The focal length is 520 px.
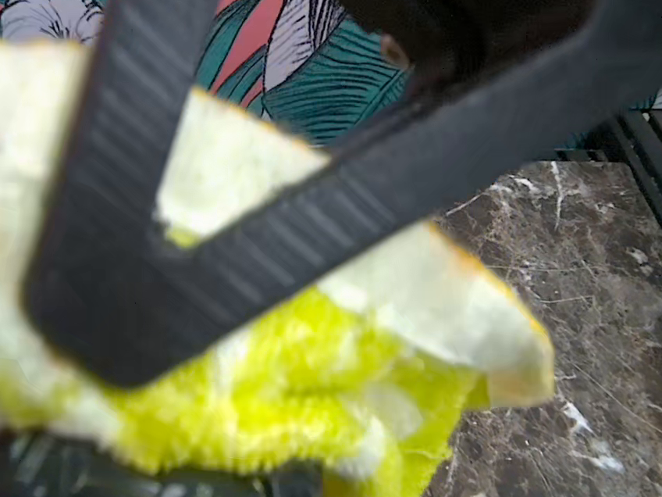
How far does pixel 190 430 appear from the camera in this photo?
5.9cm

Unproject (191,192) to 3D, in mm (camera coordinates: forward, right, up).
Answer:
(55, -15, 6)

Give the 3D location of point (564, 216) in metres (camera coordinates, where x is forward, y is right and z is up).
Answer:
(0.466, 0.200, 0.027)

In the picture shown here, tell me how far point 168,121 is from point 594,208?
0.488 m

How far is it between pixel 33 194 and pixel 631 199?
1.714 ft

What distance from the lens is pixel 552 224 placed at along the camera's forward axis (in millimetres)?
458

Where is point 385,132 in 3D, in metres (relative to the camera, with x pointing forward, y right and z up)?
(0.055, 0.005, 0.011)

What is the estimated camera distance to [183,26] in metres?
0.048

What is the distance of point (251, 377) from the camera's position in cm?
6.0

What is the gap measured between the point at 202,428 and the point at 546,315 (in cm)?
37.5

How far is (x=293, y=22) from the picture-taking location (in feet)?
1.732

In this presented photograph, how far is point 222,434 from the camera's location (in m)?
0.060

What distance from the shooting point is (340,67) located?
0.558 metres

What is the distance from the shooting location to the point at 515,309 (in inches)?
2.82

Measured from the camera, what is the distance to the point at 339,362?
6.3cm

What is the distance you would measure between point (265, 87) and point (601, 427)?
43.5 cm
